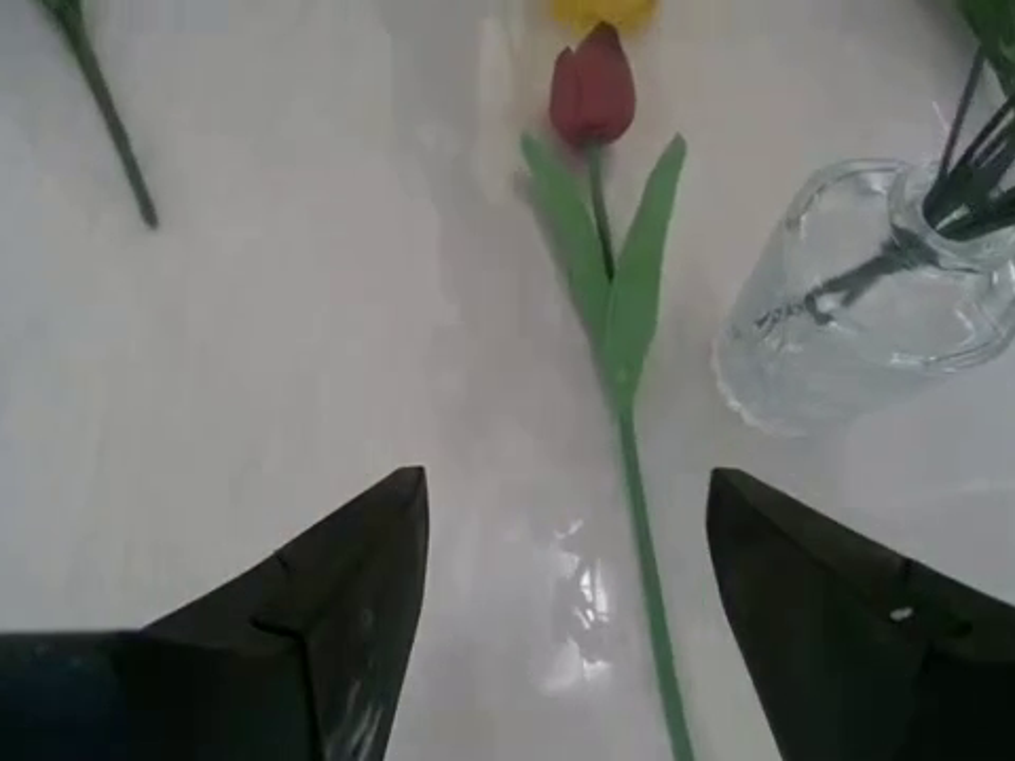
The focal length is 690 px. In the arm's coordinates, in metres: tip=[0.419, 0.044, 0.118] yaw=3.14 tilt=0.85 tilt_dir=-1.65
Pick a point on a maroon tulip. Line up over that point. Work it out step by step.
Maroon tulip: at (591, 89)
Spot straight below the gripper: (506, 618)
Gap right in the picture ≈ 0.030 m
Gap up in the picture ≈ 0.195 m
Picture right, in the arm's axes = (cos(yaw), sin(yaw)) = (cos(3.14), sin(3.14)) = (-1.000, 0.002)
Picture up, in the arm's axes = (-sin(yaw), cos(yaw)) = (-0.002, -1.000)
Move = gap right × picture right + gap up × picture up = 0.030 × (-1.000, 0.002) + 0.195 × (-0.002, -1.000) = (-0.030, -0.195) m
Goal = tip + move = (0.419, 0.044) + (-0.030, -0.195) = (0.389, -0.151) m
Length of the move = √((-0.030)² + (-0.195)²) = 0.197 m
Lined up before moving (within 0.02 m)? 0.197 ≥ 0.02, so no
